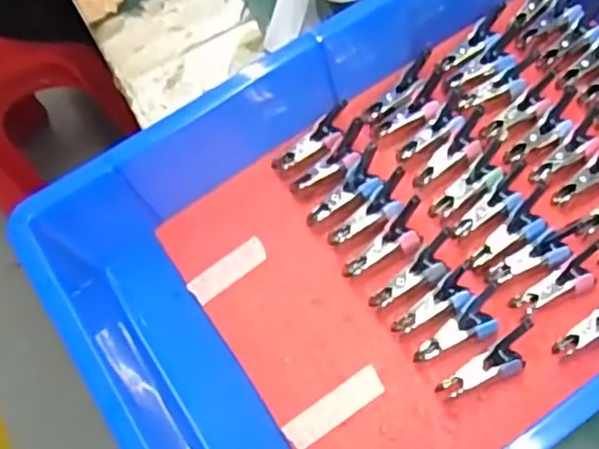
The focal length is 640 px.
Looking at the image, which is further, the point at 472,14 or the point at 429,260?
the point at 472,14

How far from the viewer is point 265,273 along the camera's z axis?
1.435ft

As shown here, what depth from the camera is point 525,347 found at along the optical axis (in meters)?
0.376

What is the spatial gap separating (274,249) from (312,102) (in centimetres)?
11.0

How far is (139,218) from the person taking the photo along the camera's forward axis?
0.460m

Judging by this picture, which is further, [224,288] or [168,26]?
[168,26]

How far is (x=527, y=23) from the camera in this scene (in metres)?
0.459

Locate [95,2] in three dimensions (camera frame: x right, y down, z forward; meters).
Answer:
(-0.163, -0.183, 0.601)

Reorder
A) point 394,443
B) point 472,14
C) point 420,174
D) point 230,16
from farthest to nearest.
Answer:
1. point 230,16
2. point 472,14
3. point 420,174
4. point 394,443

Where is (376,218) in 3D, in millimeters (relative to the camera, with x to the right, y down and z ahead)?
(52, -4, 418)

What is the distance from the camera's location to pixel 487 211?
0.400 meters

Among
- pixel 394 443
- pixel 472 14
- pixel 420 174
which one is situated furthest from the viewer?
pixel 472 14

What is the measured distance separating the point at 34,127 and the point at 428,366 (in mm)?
1328

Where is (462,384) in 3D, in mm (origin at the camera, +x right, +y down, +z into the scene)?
(96, 94, 361)

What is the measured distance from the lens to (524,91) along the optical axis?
1.422 feet

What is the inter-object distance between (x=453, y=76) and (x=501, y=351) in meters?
0.202

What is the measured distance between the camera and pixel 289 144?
467 mm

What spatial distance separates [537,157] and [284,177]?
6.81 inches

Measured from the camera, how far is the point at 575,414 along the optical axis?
0.950 feet

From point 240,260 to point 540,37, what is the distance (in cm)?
26.7

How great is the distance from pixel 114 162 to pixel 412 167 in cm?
18.6

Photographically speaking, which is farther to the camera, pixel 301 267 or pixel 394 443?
pixel 301 267

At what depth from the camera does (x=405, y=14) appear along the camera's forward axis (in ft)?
1.534
